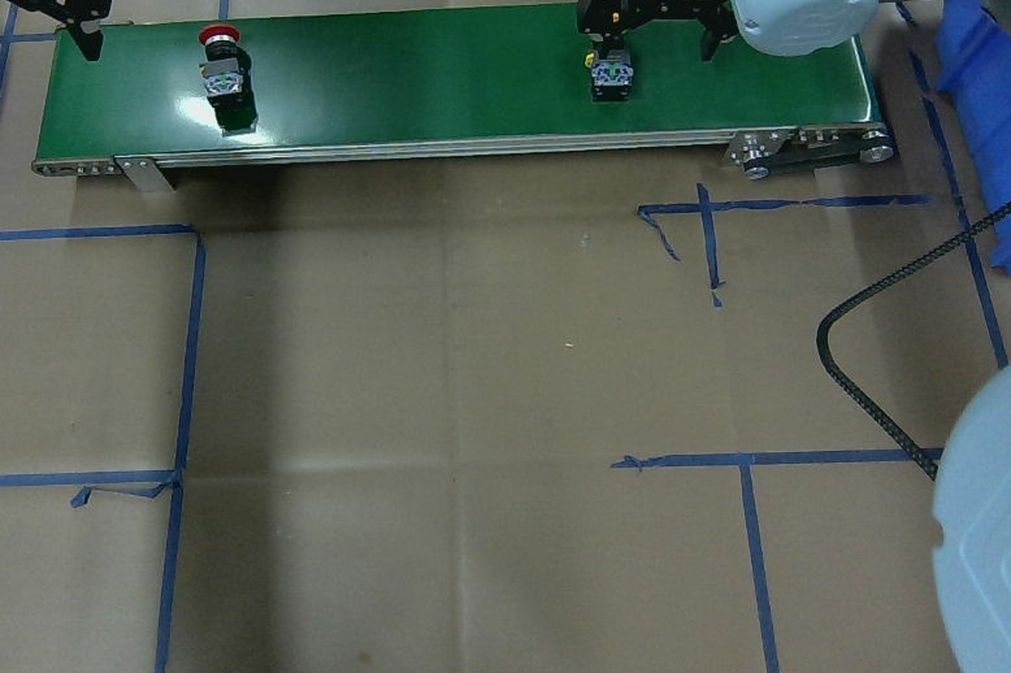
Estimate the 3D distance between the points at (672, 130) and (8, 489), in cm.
67.8
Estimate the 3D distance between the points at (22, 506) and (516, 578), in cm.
43.3
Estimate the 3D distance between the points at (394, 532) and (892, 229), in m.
0.54
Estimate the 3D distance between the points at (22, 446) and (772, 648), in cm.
65.6
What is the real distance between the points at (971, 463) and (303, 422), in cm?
62.0
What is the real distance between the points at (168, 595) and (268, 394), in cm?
18.4
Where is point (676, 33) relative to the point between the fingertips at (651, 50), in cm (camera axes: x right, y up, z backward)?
3.8, 2.8, -5.8
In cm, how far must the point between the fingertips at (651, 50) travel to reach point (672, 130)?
7.8
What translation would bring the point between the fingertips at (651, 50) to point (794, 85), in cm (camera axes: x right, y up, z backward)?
13.9, -2.7, -2.8
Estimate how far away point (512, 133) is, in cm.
84.5
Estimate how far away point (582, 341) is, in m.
0.83
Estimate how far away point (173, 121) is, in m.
0.87
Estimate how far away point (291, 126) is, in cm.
85.9
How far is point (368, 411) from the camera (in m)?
0.81
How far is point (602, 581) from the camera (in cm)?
74.1
